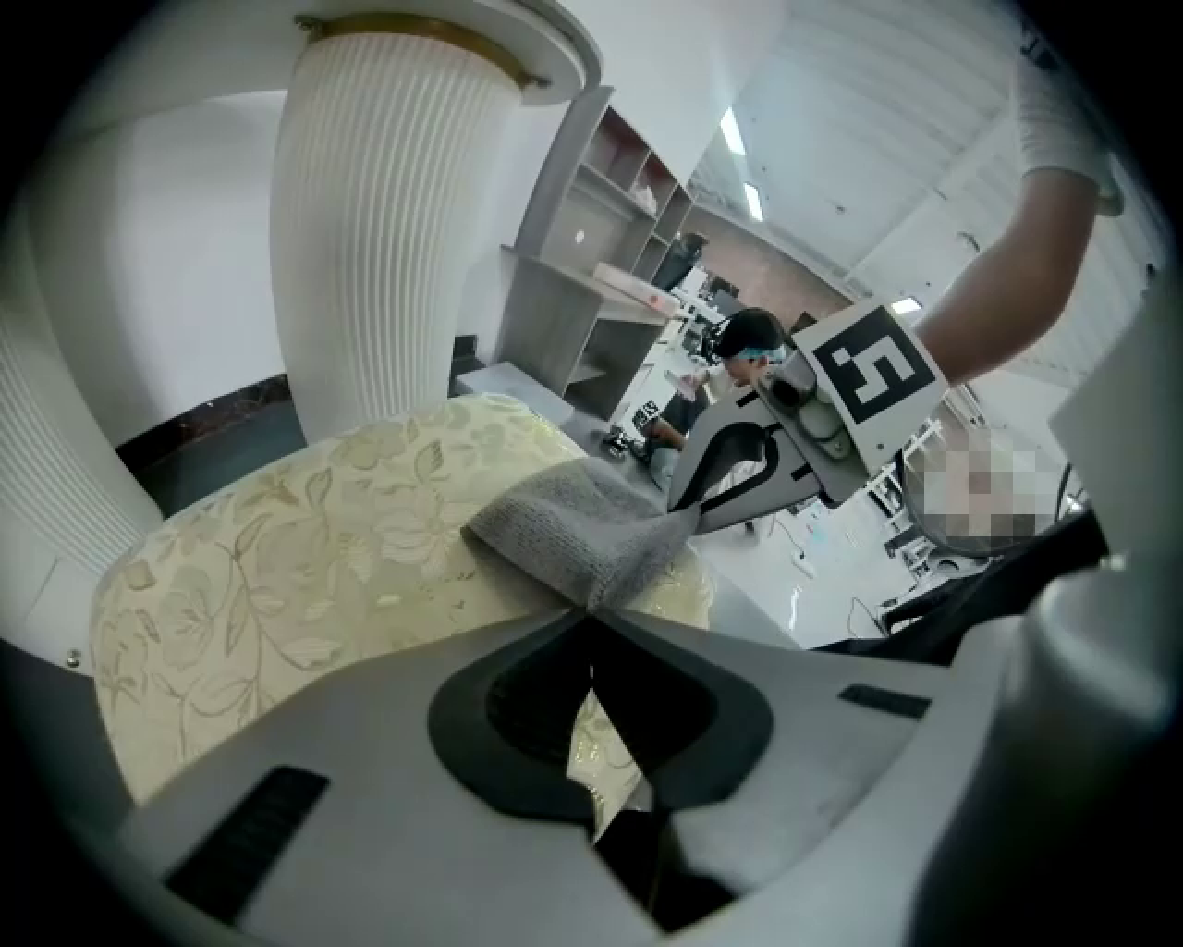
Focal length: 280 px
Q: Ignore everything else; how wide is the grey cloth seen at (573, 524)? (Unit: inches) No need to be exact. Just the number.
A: 4
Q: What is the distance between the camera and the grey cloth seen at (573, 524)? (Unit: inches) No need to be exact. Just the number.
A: 5
